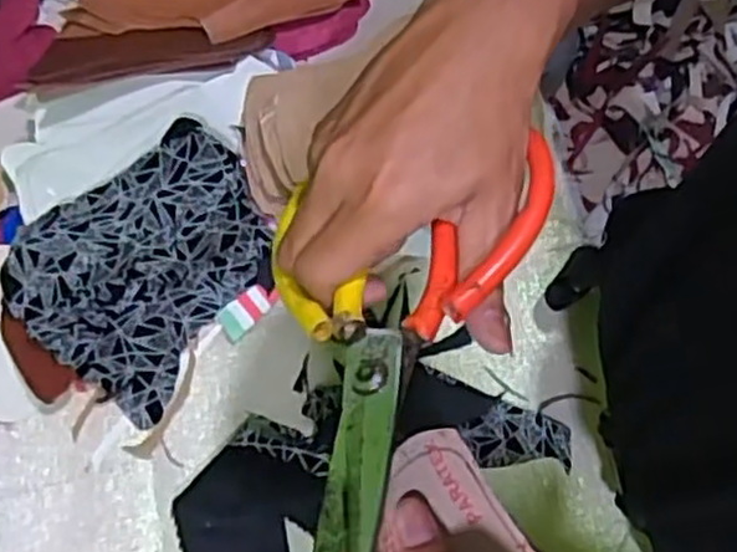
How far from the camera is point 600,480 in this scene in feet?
1.852

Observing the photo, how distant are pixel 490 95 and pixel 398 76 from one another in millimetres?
35

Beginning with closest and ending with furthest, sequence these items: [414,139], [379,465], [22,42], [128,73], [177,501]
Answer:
1. [379,465]
2. [414,139]
3. [177,501]
4. [128,73]
5. [22,42]

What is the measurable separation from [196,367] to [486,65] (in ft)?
1.212

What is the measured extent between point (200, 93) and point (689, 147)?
0.952 meters

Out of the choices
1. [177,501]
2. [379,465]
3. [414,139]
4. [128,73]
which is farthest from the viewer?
[128,73]

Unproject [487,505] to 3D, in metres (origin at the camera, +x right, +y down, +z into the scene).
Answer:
(0.046, 0.087, 0.326)

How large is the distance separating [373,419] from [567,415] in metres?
0.323

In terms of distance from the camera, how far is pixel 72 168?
25.35 inches

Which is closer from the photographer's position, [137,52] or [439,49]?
[439,49]

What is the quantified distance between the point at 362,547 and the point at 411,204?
11.8 cm

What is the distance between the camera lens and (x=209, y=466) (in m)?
0.584

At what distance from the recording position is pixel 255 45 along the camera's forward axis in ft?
2.149

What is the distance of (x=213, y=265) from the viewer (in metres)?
0.615

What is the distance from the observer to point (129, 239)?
59.3 centimetres

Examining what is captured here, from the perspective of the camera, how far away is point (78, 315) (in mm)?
593

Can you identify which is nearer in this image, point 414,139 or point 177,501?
point 414,139

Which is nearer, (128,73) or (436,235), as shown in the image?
(436,235)

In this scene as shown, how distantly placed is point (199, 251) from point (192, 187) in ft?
0.145

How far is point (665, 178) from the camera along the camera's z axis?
133.2 centimetres

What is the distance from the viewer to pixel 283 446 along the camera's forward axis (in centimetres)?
57.9

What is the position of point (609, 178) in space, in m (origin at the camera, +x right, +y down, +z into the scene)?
(0.391, -0.158, 1.361)

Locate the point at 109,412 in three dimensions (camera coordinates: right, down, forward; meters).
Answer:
(-0.173, 0.092, 0.611)
